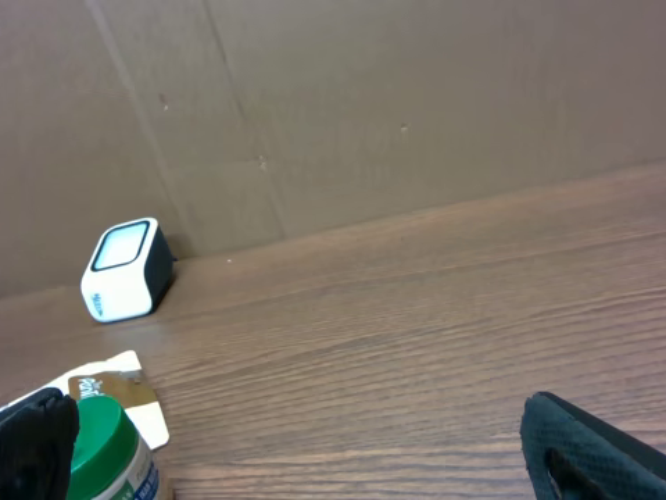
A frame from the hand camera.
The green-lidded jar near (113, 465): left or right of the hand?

I'd say left.

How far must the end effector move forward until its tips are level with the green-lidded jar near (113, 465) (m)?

Still 0.107 metres.

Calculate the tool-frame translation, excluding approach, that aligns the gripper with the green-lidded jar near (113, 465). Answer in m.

You'd move 0.111 metres left and 0.147 metres down.

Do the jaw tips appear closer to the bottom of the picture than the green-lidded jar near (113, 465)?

No.

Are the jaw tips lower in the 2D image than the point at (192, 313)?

Yes.

